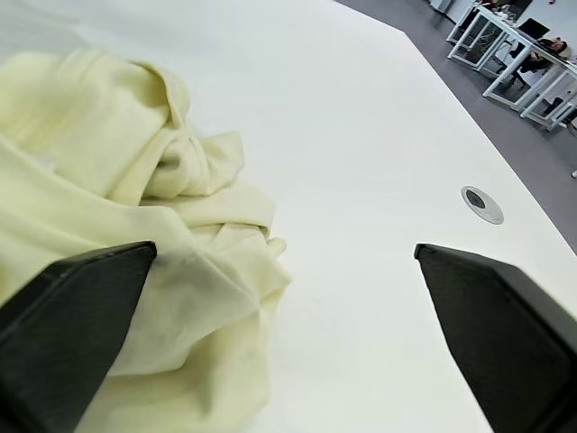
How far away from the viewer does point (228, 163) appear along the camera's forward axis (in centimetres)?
16.3

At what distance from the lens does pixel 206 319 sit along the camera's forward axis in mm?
97

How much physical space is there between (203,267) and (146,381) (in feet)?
0.205

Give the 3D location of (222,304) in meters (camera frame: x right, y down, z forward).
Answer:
(-0.024, 0.026, 0.099)

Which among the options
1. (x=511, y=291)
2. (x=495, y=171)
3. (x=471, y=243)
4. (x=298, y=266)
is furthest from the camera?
(x=495, y=171)

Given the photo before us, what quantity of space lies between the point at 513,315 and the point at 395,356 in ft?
0.457

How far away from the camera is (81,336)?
0.063m

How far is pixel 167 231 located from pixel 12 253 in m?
0.050

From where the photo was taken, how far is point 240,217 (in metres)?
0.141

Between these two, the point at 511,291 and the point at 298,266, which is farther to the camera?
the point at 298,266

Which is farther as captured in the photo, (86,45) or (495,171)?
(495,171)

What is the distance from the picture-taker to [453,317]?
0.258 ft

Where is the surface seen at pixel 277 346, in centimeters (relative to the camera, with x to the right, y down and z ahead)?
(-0.6, 6.5, 15.5)

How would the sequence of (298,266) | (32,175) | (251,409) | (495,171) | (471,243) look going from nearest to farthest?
(32,175)
(251,409)
(298,266)
(471,243)
(495,171)

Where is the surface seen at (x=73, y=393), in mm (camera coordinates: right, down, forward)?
(-48, 36, 60)

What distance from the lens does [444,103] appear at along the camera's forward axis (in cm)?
50.9

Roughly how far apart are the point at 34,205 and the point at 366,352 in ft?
0.586

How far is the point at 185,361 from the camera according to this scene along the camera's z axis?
0.121 metres

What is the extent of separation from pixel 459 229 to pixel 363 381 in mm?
208

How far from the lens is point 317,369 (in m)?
0.156

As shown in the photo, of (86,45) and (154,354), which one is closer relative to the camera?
(154,354)

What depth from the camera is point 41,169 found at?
0.093 meters

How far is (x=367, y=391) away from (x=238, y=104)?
26.9 cm
